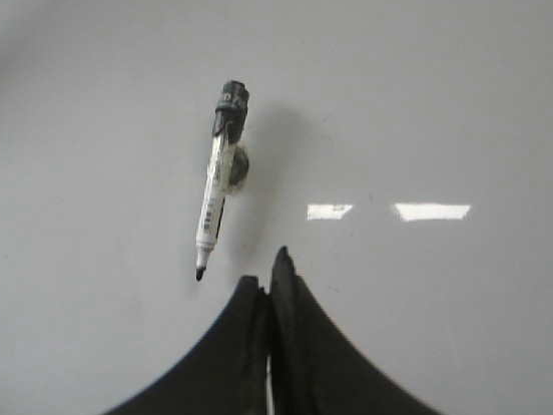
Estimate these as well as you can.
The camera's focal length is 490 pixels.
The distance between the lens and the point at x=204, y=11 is 38 centimetres.
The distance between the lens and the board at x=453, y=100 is 36 centimetres.
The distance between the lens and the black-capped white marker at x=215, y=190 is 34 centimetres.
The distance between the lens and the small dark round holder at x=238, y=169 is 35 centimetres.
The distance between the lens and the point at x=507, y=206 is 35 centimetres.
